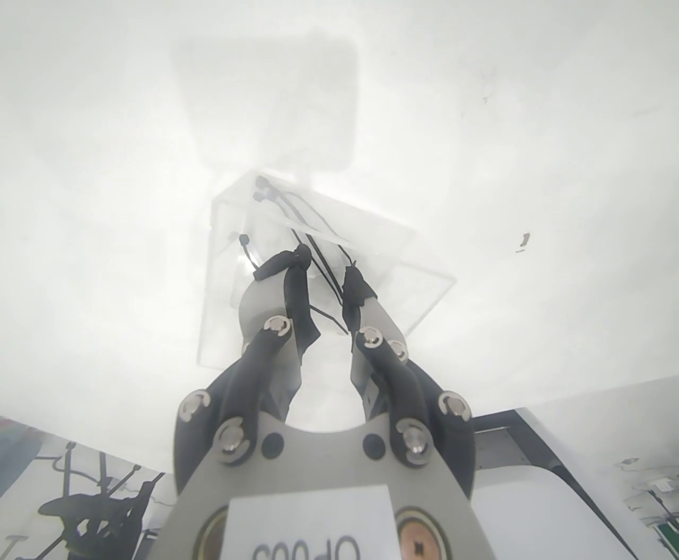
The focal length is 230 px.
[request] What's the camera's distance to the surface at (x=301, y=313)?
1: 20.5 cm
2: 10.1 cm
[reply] 2
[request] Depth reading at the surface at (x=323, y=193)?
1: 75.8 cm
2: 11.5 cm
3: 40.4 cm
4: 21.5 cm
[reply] 2
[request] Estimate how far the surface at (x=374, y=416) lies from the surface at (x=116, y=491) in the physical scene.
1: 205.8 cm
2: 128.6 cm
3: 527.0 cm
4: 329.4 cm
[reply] 4
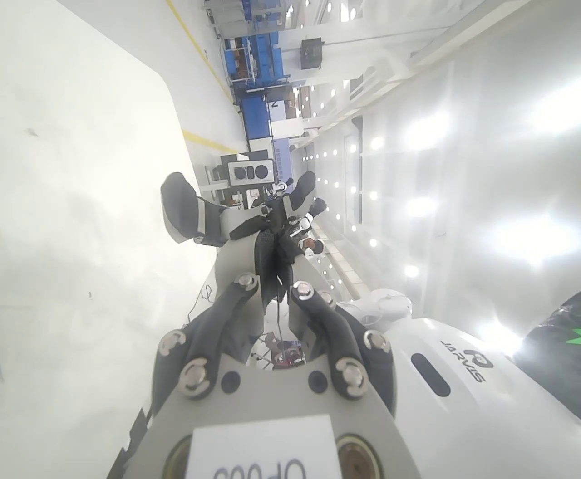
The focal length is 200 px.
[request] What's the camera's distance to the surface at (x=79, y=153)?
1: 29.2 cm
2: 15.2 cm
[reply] 1
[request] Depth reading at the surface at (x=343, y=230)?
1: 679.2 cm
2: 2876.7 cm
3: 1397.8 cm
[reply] 1
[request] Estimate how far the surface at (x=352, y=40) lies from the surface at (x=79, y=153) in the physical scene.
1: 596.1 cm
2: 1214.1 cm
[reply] 1
